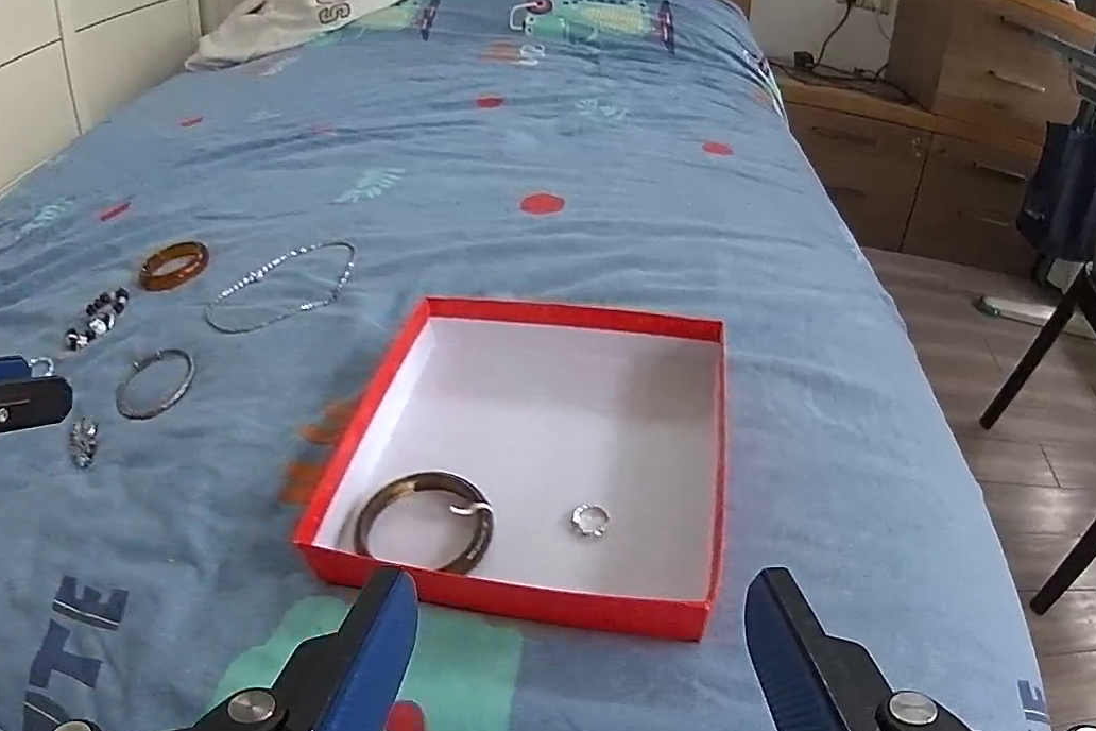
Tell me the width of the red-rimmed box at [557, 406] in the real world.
21.9 centimeters
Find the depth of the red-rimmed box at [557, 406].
41.4 centimeters
